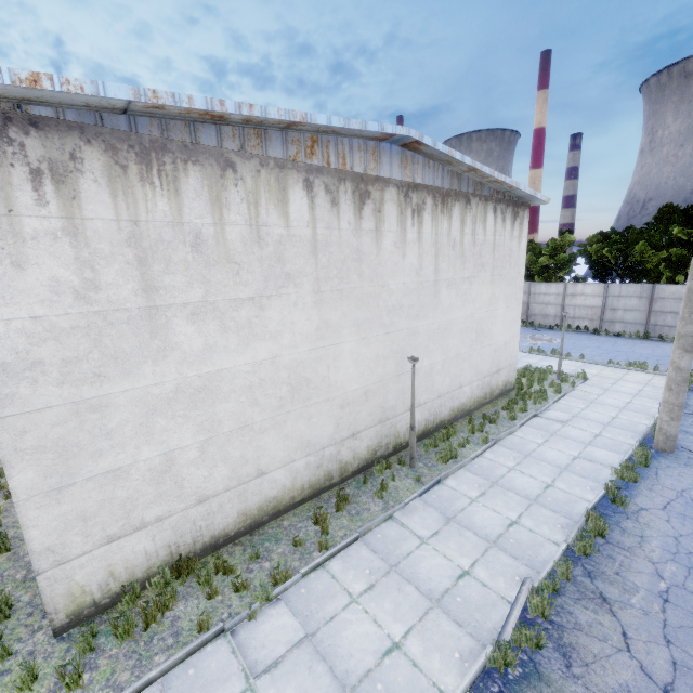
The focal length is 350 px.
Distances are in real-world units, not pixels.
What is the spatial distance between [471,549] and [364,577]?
92.5 inches

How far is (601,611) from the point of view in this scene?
5.90 metres

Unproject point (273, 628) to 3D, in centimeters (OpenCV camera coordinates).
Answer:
(-122, 470, 578)

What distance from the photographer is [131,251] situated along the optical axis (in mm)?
5617

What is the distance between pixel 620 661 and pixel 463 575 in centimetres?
238

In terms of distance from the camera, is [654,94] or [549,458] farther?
[654,94]

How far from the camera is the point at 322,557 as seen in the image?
277 inches

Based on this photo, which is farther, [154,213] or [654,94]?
[654,94]

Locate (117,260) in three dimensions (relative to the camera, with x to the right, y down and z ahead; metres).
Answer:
(-3.65, -1.37, 5.52)

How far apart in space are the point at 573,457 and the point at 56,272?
13052 millimetres

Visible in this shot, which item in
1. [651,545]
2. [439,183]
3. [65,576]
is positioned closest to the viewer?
[65,576]

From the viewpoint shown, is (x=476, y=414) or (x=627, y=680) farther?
(x=476, y=414)

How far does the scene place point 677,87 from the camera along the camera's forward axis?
72.8 meters

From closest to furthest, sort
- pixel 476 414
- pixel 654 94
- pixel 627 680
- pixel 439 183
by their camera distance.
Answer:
pixel 627 680 < pixel 439 183 < pixel 476 414 < pixel 654 94

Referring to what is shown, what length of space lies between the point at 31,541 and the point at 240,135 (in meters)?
7.60

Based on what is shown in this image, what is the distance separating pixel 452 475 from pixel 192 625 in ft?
22.6

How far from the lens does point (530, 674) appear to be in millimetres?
5051

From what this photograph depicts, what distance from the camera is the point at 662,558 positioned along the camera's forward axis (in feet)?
22.6

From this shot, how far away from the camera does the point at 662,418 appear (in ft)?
34.2

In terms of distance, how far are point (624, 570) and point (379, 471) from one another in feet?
18.0

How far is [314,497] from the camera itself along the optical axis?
29.6 ft

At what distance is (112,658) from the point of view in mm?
5445

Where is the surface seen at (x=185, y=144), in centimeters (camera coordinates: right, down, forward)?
(-272, -342, 587)
